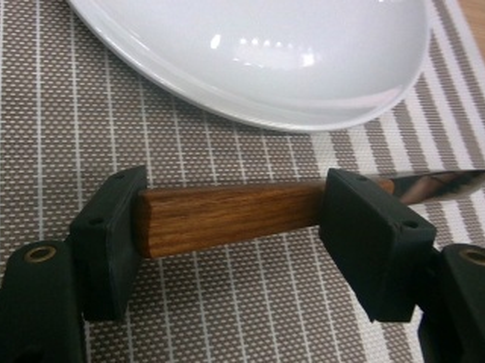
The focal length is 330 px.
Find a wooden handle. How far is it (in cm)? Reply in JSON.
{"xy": [191, 220], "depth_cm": 8.5}
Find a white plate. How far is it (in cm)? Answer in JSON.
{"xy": [300, 65], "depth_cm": 16.3}
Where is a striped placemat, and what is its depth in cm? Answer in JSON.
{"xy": [37, 115], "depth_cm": 11.9}
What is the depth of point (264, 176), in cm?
13.9
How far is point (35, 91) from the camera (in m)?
0.122
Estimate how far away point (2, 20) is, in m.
0.126
